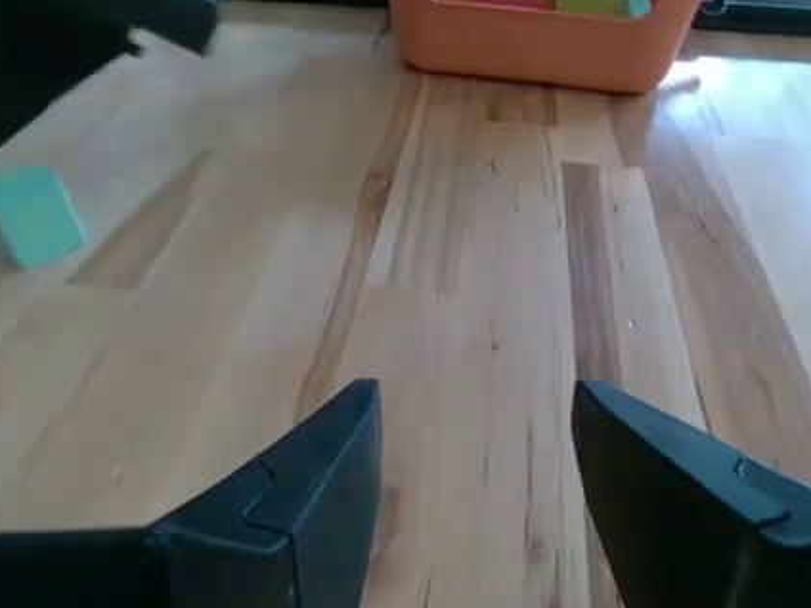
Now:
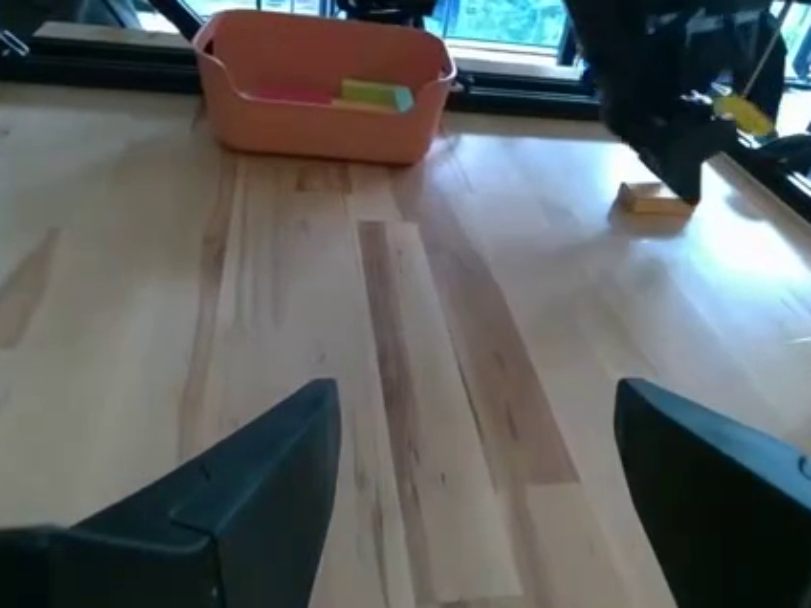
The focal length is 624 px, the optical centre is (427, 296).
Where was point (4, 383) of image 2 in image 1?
[109, 333]
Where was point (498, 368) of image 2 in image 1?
[759, 395]
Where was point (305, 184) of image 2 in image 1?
[498, 113]
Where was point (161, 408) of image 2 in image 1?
[278, 392]
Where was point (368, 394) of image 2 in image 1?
[556, 411]
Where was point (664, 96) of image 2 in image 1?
out of view
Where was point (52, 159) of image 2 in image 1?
[220, 75]
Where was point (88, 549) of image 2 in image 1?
on the gripper
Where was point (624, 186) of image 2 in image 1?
out of view
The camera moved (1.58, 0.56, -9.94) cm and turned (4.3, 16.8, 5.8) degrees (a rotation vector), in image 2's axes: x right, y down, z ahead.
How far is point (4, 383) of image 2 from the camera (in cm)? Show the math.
In image 1: (109, 333)
Lens distortion: small
Corrected for the turn = (109, 333) rotated by (-4.3, -16.8, -5.8) degrees = (-167, 446)
Shift in x = -167 - 4 = -171 px
Pixels from centre = -167 - 427 = -594 px
Depth = (focal length * move right - pixels from centre * move ahead) / shift = (624 * 1.58 - (-594) * (-9.94)) / (-171) = (985.92 - 5904.36) / (-171) = -4918.44 / (-171) = 28.8 cm
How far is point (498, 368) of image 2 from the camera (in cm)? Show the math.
In image 1: (759, 395)
Lens distortion: small
Corrected for the turn = (759, 395) rotated by (-4.3, -16.8, -5.8) degrees = (563, 409)
Shift in x = 563 - 498 = 65 px
Pixels from centre = 563 - 427 = 136 px
Depth = (focal length * move right - pixels from centre * move ahead) / shift = (624 * 1.58 - 136 * (-9.94)) / 65 = (985.92 - (-1351.84)) / 65 = 2337.76 / 65 = 36.0 cm
